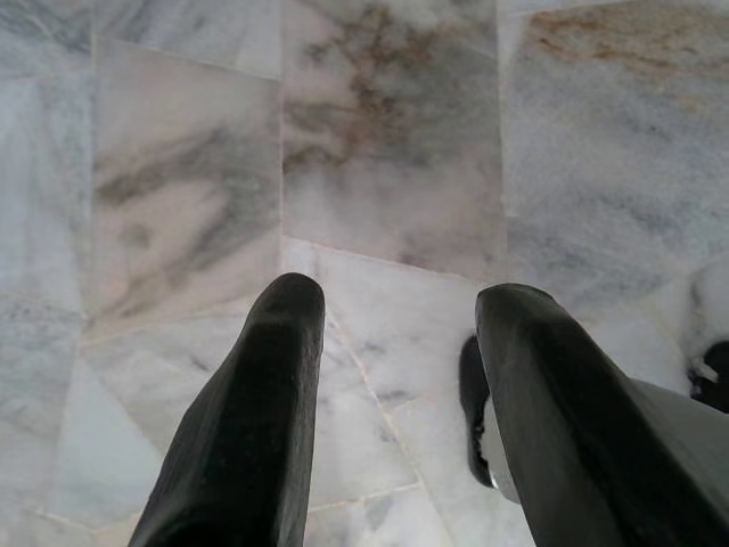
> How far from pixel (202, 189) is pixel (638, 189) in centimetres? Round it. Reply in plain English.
About 61 centimeters.
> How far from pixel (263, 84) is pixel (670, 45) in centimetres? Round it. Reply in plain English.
About 57 centimeters.
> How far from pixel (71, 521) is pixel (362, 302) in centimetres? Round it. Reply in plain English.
About 56 centimeters.
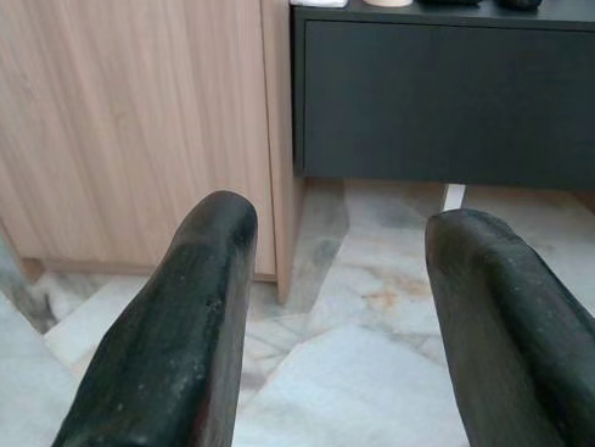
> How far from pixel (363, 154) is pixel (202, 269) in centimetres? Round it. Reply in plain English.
About 94 centimeters.
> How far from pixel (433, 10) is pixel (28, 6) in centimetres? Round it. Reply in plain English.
About 62 centimeters.
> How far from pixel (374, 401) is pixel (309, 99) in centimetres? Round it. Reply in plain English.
About 56 centimeters.
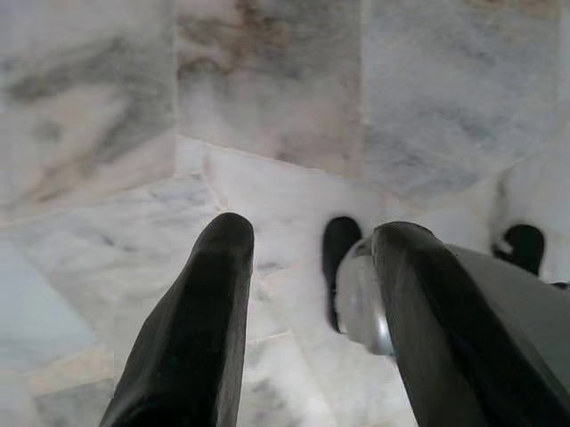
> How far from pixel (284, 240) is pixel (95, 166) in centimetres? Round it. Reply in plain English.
About 35 centimeters.
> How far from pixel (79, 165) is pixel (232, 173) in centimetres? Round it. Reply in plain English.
About 27 centimeters.
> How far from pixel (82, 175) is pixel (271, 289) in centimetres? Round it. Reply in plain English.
About 39 centimeters.
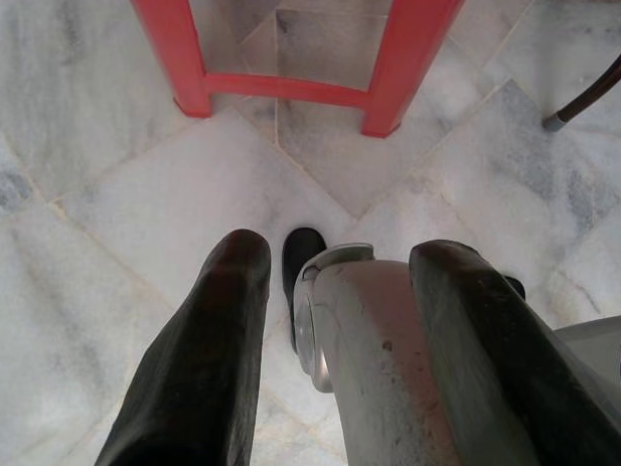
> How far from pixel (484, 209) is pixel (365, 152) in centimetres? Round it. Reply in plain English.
About 21 centimeters.
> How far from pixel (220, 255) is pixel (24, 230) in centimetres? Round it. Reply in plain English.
About 67 centimeters.
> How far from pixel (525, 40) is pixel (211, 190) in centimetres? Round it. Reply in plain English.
About 55 centimeters.
